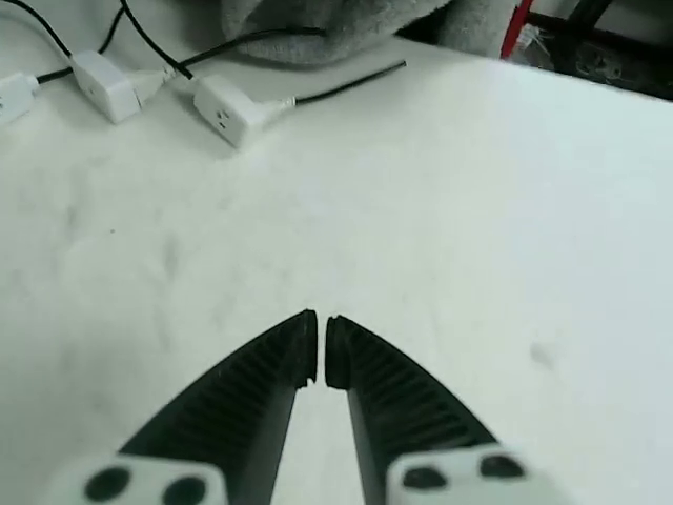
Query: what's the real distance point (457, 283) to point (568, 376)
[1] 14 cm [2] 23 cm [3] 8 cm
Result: 3
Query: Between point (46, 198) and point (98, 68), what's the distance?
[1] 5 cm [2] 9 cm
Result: 2
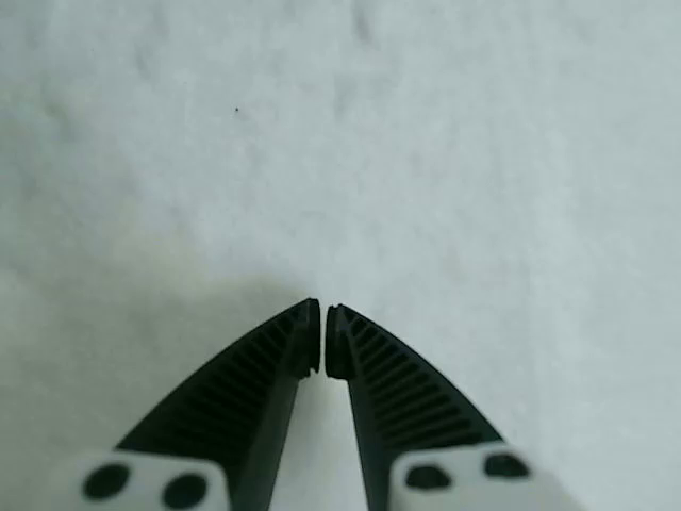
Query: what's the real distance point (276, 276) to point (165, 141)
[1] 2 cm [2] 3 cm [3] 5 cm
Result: 3
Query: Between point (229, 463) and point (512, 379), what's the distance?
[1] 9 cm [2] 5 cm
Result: 1
